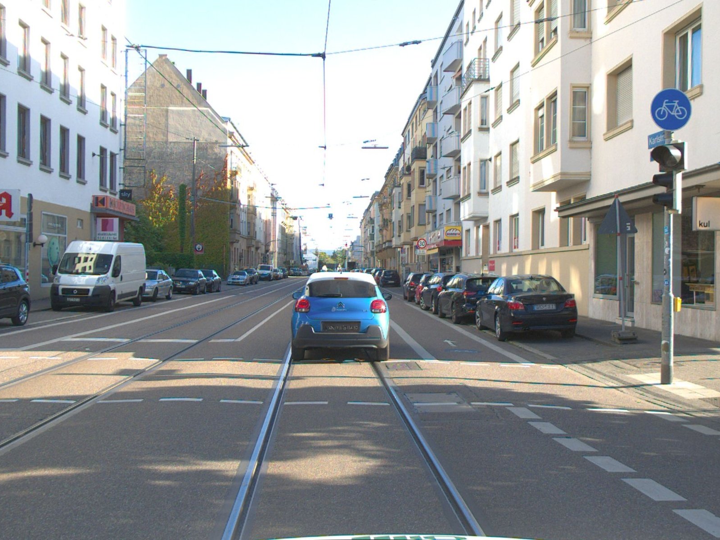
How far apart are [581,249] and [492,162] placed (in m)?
14.3

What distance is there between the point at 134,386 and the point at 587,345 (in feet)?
31.8

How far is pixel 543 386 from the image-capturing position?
1000 centimetres

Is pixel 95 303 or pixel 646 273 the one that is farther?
pixel 95 303

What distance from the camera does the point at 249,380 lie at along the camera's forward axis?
398 inches

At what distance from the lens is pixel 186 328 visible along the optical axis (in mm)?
18989

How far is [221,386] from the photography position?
9.56 metres

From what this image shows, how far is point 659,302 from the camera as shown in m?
17.6

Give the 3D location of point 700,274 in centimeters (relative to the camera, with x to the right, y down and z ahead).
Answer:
(871, 11, 1847)

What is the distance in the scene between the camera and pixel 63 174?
3203cm

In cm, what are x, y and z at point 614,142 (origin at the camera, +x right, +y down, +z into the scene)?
(724, -346, 2052)

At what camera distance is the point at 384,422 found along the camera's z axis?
745 centimetres

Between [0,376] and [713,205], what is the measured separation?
42.7 ft

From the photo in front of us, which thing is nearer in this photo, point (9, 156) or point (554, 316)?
point (554, 316)

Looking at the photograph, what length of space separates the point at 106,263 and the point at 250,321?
8882 mm

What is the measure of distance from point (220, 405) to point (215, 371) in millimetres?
2829

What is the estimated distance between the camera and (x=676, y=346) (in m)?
13.9

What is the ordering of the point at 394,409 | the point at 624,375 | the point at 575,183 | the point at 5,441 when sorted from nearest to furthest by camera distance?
the point at 5,441, the point at 394,409, the point at 624,375, the point at 575,183

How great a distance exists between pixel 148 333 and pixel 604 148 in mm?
13769

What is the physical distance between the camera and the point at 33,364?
11.7 m

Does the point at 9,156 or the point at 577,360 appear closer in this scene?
the point at 577,360

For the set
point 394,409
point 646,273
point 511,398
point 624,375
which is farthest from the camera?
point 646,273

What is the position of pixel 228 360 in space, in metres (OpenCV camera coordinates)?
(-2.20, 1.44, 12.21)
